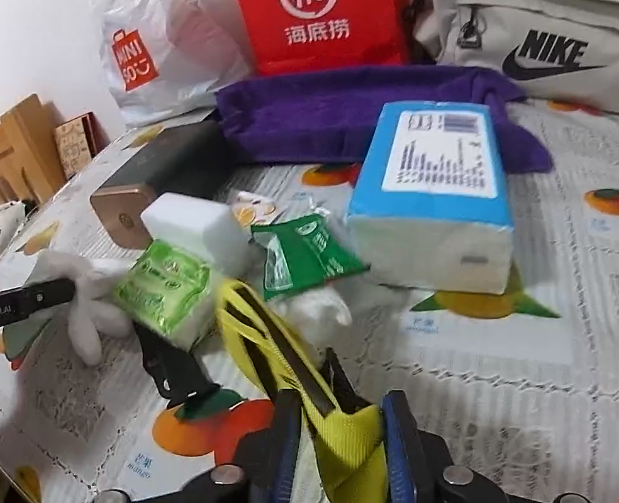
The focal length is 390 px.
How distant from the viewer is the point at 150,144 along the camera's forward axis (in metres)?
0.354

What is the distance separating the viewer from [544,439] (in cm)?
13.9

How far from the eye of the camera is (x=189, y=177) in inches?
12.70

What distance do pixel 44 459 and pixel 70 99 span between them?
98.8cm

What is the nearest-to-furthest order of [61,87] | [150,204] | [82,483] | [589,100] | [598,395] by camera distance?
1. [598,395]
2. [82,483]
3. [150,204]
4. [589,100]
5. [61,87]

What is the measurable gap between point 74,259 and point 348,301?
0.689ft

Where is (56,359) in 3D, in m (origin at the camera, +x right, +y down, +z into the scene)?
(-0.198, 0.075, 0.245)

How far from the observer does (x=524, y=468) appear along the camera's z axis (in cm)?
13.3

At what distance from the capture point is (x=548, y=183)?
283 mm

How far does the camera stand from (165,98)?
56.1 cm

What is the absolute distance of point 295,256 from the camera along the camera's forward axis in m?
0.208

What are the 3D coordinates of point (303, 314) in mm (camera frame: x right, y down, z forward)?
(-3, 33, 200)

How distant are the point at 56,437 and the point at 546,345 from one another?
0.305 metres

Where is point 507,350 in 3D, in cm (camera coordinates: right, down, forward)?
(10.4, 5.0, 17.9)

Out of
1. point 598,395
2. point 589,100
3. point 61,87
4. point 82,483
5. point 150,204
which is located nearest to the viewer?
point 598,395

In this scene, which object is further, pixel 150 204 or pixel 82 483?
pixel 150 204

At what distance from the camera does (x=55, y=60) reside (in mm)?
765

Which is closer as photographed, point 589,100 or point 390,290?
point 390,290

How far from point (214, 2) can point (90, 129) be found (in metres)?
0.498

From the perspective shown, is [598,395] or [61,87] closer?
[598,395]

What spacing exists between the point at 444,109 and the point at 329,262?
0.166m

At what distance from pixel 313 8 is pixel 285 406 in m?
0.535

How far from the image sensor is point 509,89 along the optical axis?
0.411 metres
